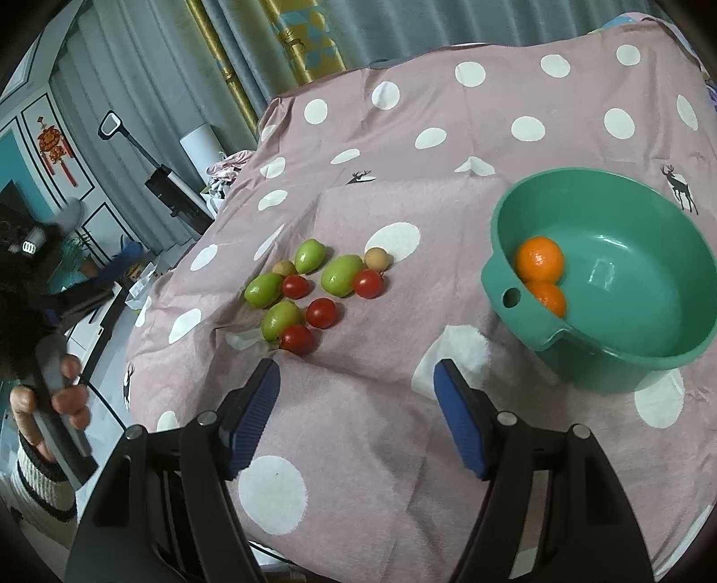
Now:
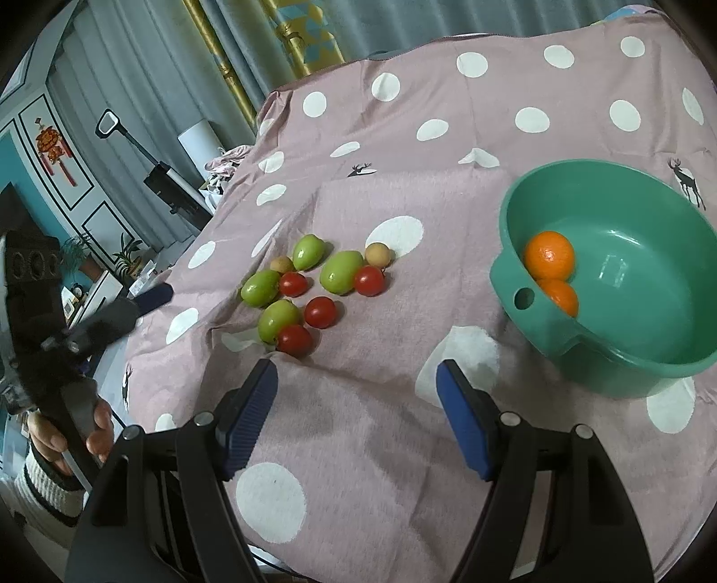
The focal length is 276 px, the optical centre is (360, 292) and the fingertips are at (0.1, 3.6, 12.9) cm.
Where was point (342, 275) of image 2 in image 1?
[343, 278]
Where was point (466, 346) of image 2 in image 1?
[460, 344]
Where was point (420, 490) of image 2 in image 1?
[416, 479]
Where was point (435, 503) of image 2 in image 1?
[431, 492]
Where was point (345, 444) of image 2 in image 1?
[344, 437]
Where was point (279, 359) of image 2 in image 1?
[282, 358]
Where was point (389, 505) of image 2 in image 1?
[386, 495]
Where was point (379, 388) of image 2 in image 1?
[377, 384]
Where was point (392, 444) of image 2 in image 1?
[390, 436]
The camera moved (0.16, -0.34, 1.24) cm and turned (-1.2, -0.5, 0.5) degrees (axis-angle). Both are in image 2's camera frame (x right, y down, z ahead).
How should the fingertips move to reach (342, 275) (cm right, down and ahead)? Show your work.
In image 1: (343, 278)
Lens distortion: small
Without the rotation = (343, 278) rotated by (1.2, 0.5, -0.5) degrees = (345, 272)
Shift in x = 345 - 342 = 3 px, too small to triangulate
Depth by eye ~ 25.8 cm
Right of the camera = (x - centre x) * depth / focal length = (342 - 360) * 25.8 / 276 = -1.7 cm
Down from the camera = (y - centre y) * depth / focal length = (275 - 292) * 25.8 / 276 = -1.6 cm
From the fingertips = (right, down, depth) - fingertips = (-1.7, -1.6, 25.8) - (0.1, 3.6, 12.9) = (-1.8, -5.2, 12.9) cm
Would the fingertips close on that exact spot? no
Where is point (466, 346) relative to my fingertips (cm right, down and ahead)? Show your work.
In image 1: (460, 344)
Lens distortion: small
Without the rotation = (460, 344) rotated by (1.2, 0.5, -0.5) degrees = (463, 337)
Shift in y = 337 - 346 = -9 px, too small to triangulate
Depth by eye ~ 16.3 cm
Right of the camera ~ 6.7 cm
Down from the camera ~ 3.4 cm
From the fingertips = (right, down, depth) - fingertips = (6.7, 3.4, 16.3) - (0.1, 3.6, 12.9) = (6.6, -0.2, 3.4) cm
Would the fingertips close on that exact spot? no
